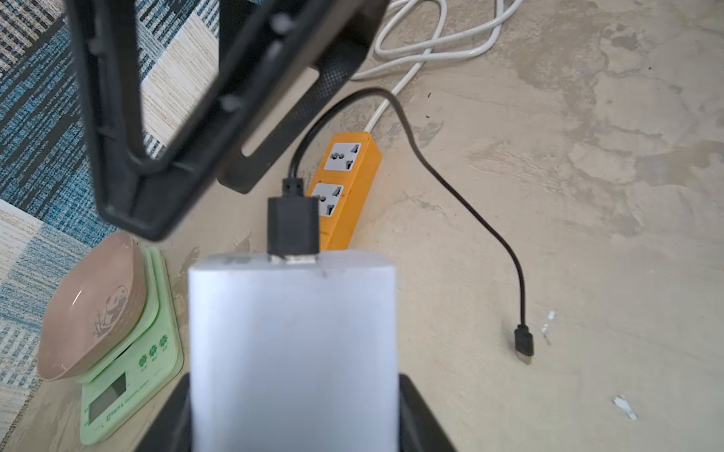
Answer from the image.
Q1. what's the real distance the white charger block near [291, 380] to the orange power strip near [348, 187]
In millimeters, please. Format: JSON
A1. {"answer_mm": 275}

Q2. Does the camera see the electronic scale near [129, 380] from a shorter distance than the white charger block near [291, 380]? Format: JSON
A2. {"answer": false}

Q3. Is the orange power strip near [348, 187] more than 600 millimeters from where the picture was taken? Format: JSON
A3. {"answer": false}

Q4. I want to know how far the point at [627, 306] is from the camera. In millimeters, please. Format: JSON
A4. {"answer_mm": 244}

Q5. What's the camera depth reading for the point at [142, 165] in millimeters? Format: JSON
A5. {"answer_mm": 60}

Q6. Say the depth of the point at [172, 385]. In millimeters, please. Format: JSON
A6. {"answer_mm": 333}

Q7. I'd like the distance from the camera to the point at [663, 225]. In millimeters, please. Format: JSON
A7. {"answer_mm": 258}

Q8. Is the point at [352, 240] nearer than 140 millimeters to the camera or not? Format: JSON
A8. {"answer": false}

